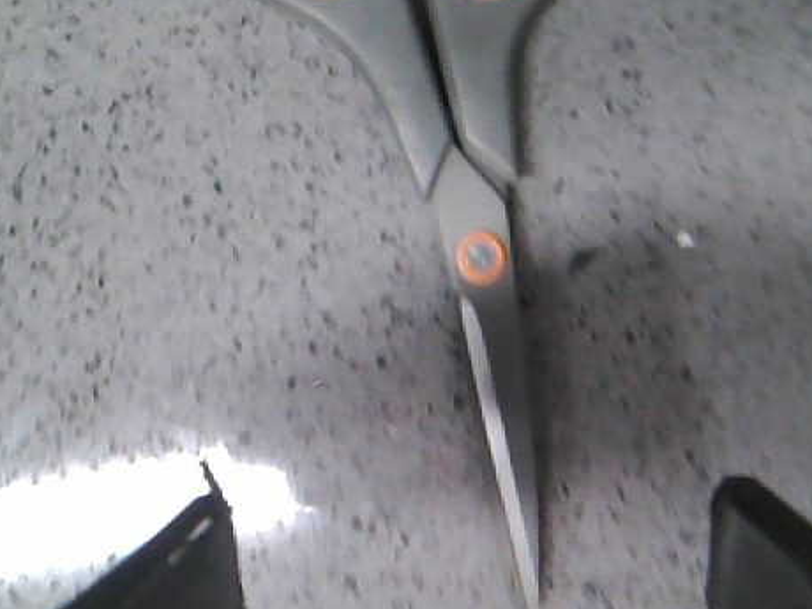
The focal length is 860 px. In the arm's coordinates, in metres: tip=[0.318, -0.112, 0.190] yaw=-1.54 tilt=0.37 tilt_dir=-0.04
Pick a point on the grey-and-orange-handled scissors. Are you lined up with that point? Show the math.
Grey-and-orange-handled scissors: pixel (451, 103)
Spot straight below the gripper: (466, 454)
Error right in the image ≈ -0.002 m
Error up in the image ≈ 0.078 m
Image right, in the arm's axes = (cos(yaw), sin(yaw)) = (cos(-1.54), sin(-1.54)) = (0.031, -1.000)
Image up, in the arm's axes = (-sin(yaw), cos(yaw)) = (1.000, 0.031)
Move = error right × image right + error up × image up = -0.002 × (0.031, -1.000) + 0.078 × (1.000, 0.031) = (0.078, 0.004) m
Target = tip + move = (0.318, -0.112) + (0.078, 0.004) = (0.396, -0.108) m
Length of the move = √(0.078² + 0.004²) = 0.078 m
Lined up (within 0.02 m)? 0.078 ≥ 0.02, so no
